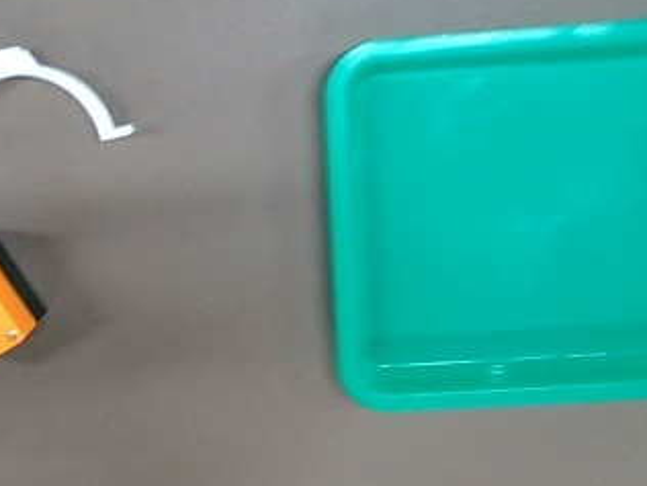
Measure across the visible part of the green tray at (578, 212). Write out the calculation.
Actual span ~ 26.0 cm
Opposite edges: (576, 26), (596, 398)
Span in pixels = sqrt((596 - 576)**2 + (398 - 26)**2) = 373 px
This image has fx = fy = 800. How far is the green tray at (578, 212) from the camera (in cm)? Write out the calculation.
Depth = focal length * actual span / span in pixels = 800 * 26.0 / 373 = 55.8 cm
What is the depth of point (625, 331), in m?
0.58
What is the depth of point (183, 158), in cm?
57.1
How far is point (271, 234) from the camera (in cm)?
58.0
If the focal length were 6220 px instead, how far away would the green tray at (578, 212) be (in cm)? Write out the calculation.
Depth = focal length * actual span / span in pixels = 6220 * 26.0 / 373 = 433.6 cm
